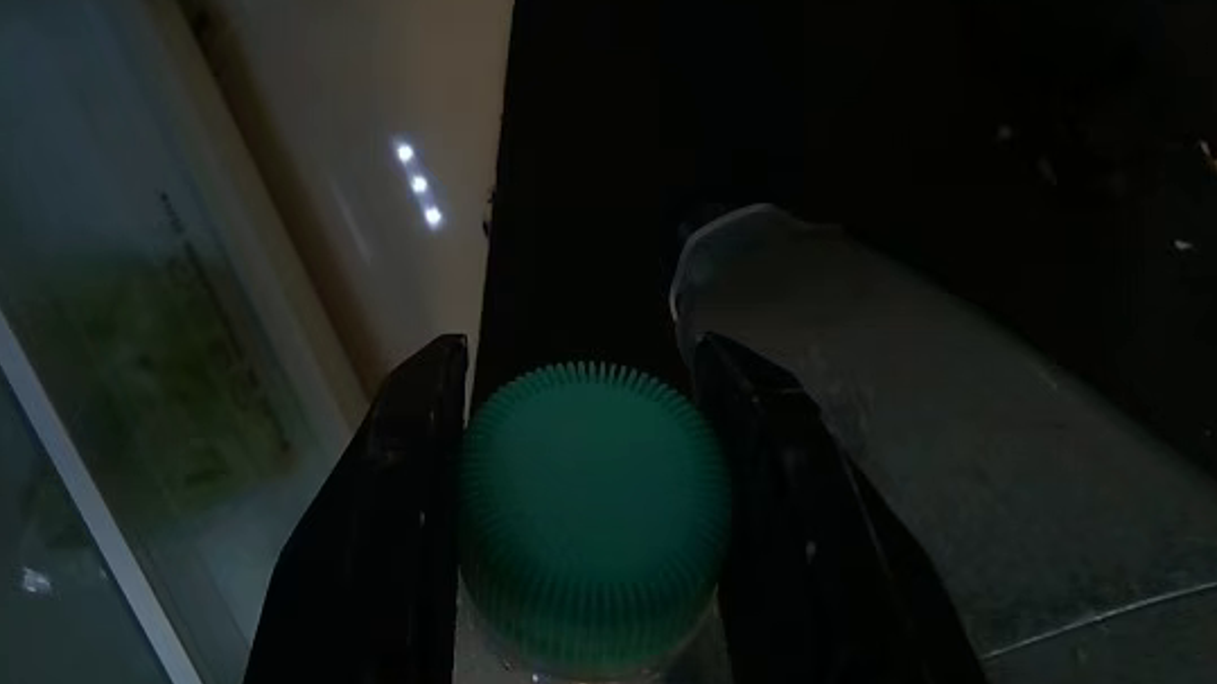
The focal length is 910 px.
How distant is the bottle at (592, 669) from the ribbed green cap at (592, 470) in millimeters?
19
I'm about to grab the ribbed green cap at (592, 470). How wide is it in millimeters?
26
From where this photo was taken, how far away is the bottle at (592, 669) in millimeters?
86
